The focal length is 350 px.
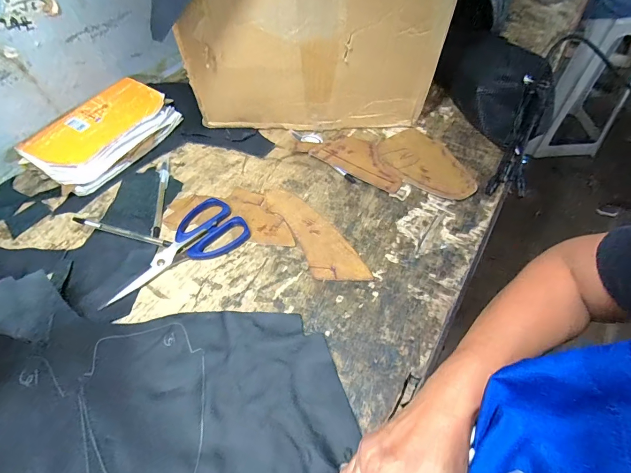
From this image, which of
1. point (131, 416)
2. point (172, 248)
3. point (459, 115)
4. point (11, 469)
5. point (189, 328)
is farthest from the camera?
point (459, 115)

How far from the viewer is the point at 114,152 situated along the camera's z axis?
50.2cm

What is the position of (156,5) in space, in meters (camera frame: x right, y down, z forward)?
(-0.165, -0.239, 0.361)

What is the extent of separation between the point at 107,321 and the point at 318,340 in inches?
8.95

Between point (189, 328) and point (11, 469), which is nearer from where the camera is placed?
point (11, 469)

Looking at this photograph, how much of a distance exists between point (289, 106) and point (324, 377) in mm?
382

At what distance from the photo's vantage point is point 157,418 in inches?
12.23

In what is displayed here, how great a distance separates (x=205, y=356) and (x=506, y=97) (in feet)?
1.785

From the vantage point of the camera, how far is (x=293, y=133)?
0.559m

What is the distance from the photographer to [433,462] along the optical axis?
240mm

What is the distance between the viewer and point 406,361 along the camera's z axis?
0.351 meters

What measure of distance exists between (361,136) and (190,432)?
1.494 ft

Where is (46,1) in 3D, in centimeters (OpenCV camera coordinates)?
(-36.3, -31.7, 47.0)

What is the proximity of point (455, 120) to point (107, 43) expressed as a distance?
0.577 m

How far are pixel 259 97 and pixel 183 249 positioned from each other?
24.5 cm

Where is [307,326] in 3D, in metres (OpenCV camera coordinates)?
(-0.009, 0.096, 0.374)

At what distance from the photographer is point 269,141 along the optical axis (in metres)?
0.544

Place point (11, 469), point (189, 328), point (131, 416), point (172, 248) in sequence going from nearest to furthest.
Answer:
point (11, 469)
point (131, 416)
point (189, 328)
point (172, 248)

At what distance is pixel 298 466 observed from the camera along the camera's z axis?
296mm

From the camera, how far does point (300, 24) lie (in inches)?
16.36

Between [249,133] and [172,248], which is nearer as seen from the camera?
[172,248]

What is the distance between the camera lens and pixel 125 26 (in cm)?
56.8

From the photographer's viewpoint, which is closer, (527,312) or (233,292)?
(527,312)
